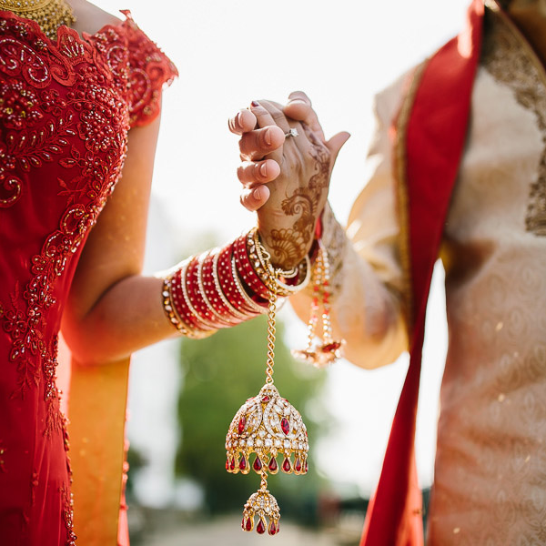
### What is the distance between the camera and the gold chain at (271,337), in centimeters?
91.2 centimeters

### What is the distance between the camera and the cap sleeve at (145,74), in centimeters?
95.0 centimeters

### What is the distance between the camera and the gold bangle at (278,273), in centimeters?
90.3 centimeters

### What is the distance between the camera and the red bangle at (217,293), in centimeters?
91.2 centimeters

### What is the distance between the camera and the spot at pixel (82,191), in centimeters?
81.6 centimeters

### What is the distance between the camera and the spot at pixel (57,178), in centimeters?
79.4 centimeters

